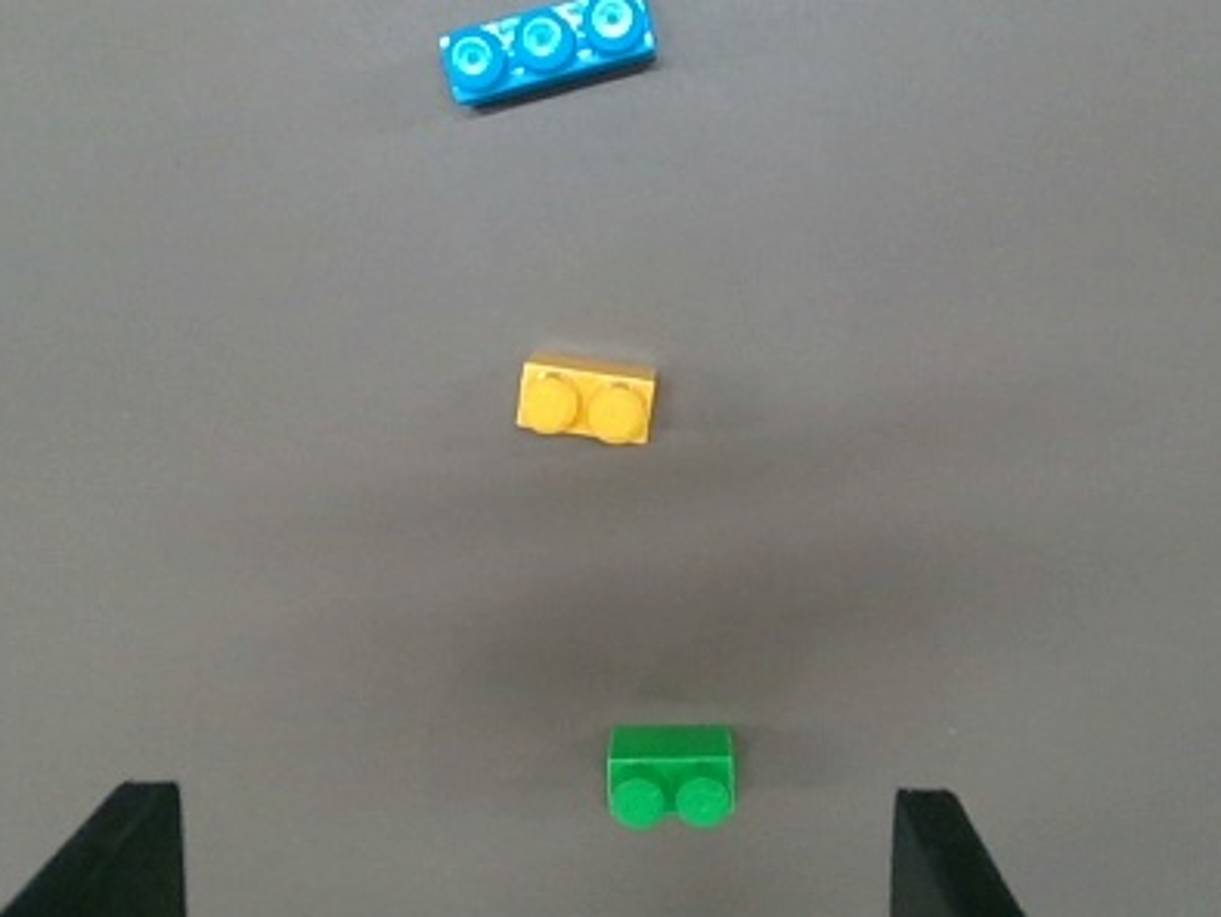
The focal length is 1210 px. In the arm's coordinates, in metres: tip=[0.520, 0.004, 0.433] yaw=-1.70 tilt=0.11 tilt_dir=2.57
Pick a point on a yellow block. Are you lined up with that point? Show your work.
Yellow block: at (571, 394)
Going straight down, the gripper lands at: (641, 320)
Gap right in the picture ≈ -0.033 m
Gap up in the picture ≈ -0.028 m
Picture right, in the arm's axes = (cos(yaw), sin(yaw)) = (cos(-1.70), sin(-1.70)) = (-0.129, -0.992)
Picture up, in the arm's axes = (-sin(yaw), cos(yaw)) = (0.992, -0.129)
Move = gap right * picture right + gap up * picture up = -0.033 * (-0.129, -0.992) + (-0.028) * (0.992, -0.129) = (-0.024, 0.036) m
New position = tip + move = (0.520, 0.004) + (-0.024, 0.036) = (0.496, 0.040) m
Length of the move = sqrt((-0.024)^2 + 0.036^2) = 0.043 m
Lined up (within 0.02 m)? 0.043 >= 0.02, so no
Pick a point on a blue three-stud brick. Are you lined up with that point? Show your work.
Blue three-stud brick: at (593, 35)
Going straight down, the gripper lands at: (641, 320)
Gap right in the picture ≈ -0.018 m
Gap up in the picture ≈ 0.134 m
Picture right, in the arm's axes = (cos(yaw), sin(yaw)) = (cos(-1.70), sin(-1.70)) = (-0.129, -0.992)
Picture up, in the arm's axes = (-sin(yaw), cos(yaw)) = (0.992, -0.129)
Move = gap right * picture right + gap up * picture up = -0.018 * (-0.129, -0.992) + 0.134 * (0.992, -0.129) = (0.135, 0.001) m
New position = tip + move = (0.520, 0.004) + (0.135, 0.001) = (0.655, 0.005) m
Length of the move = sqrt(0.135^2 + 0.001^2) = 0.135 m
Lined up (within 0.02 m)? 0.135 >= 0.02, so no
